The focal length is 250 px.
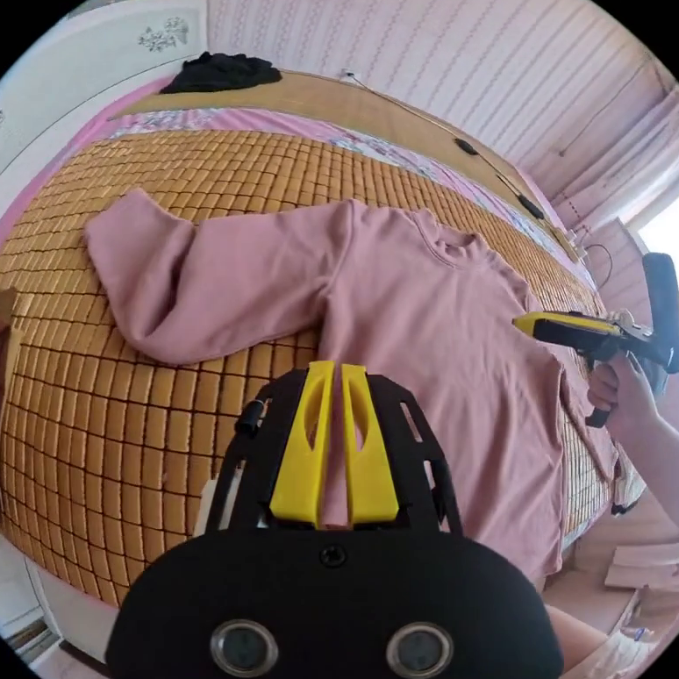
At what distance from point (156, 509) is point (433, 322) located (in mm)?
388

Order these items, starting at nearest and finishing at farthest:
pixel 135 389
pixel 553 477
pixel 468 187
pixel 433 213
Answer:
pixel 135 389, pixel 553 477, pixel 433 213, pixel 468 187

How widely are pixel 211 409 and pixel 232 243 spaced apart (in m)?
0.180

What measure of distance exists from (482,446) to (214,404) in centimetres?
32.0

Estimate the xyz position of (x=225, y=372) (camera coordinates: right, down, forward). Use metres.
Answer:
(-0.110, 0.030, 0.222)

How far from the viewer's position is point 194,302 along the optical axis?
0.219 metres

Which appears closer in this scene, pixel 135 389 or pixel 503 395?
pixel 135 389

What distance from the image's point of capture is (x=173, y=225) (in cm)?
24.7

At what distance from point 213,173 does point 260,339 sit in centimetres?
32.4

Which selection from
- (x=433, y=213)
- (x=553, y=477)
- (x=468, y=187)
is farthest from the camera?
(x=468, y=187)

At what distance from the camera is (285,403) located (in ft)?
0.298

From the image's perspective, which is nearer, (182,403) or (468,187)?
(182,403)

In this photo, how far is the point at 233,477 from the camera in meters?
0.064

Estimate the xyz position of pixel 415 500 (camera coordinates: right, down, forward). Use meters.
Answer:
(0.021, 0.045, 0.058)

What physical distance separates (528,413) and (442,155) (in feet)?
2.775

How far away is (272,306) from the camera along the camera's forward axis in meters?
0.257

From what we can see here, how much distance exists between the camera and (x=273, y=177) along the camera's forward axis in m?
0.360

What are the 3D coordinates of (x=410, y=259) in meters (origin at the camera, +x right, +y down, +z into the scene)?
(0.107, -0.124, 0.360)

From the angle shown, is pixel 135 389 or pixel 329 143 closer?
pixel 135 389

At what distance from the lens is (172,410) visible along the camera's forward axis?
192mm

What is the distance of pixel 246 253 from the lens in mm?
260

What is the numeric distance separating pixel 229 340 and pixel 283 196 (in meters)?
0.251

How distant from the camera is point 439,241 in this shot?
401mm
